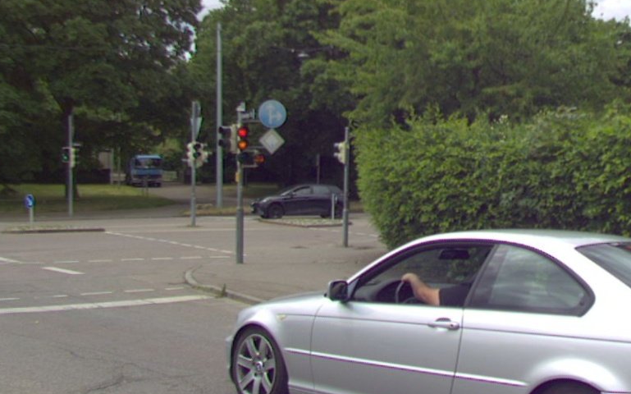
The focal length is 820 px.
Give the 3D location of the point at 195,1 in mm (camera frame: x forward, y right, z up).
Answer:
(45530, -6209, 10259)

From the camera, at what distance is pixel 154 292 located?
12.7 m

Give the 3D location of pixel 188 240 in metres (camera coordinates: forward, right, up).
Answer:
(23.63, -3.37, -1.14)

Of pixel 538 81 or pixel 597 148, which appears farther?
pixel 538 81

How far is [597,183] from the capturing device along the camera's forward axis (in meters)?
10.6

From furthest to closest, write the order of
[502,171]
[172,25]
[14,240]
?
[172,25] → [14,240] → [502,171]

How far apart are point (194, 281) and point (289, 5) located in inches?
1230

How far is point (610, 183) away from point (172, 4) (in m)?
36.2

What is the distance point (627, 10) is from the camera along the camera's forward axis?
16.2m

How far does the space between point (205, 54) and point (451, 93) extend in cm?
4254

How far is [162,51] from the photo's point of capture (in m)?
42.7

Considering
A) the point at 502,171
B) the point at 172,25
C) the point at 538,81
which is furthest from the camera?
the point at 172,25

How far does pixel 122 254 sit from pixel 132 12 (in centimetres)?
2391

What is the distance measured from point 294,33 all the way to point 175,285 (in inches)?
1208

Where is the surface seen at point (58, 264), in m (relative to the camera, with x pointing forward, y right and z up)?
(16.75, -4.75, -1.23)

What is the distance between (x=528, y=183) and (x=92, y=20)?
106 ft

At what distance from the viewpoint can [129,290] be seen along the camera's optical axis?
12.8 meters

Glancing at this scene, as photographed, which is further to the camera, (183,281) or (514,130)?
(183,281)

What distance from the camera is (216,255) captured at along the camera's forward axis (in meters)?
19.5

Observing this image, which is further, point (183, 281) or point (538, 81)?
point (538, 81)

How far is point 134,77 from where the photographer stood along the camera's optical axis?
45.0 metres

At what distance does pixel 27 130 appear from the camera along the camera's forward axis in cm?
4853

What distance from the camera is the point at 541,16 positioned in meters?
17.9
